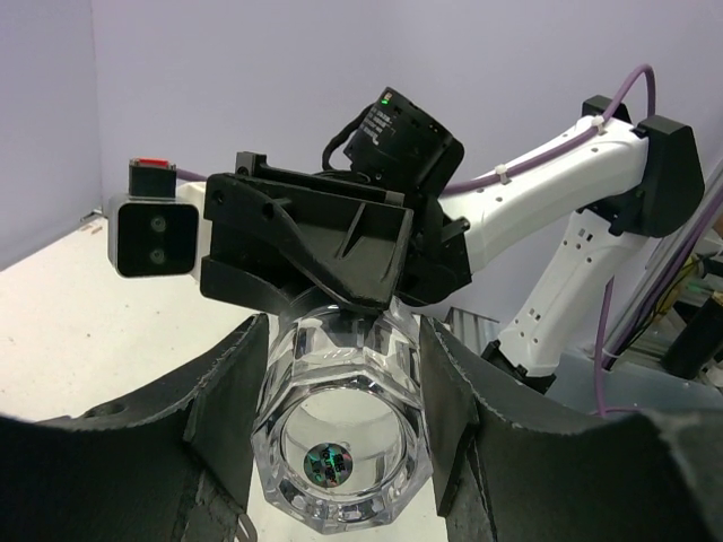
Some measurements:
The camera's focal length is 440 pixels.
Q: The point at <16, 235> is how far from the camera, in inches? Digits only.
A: 27.6
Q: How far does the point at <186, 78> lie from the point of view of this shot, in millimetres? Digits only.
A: 750
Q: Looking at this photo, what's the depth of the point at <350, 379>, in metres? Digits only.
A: 0.111
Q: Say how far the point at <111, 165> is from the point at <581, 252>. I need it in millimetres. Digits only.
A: 845
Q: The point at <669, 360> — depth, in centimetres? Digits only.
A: 90.9
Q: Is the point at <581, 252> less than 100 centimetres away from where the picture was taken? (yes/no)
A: yes
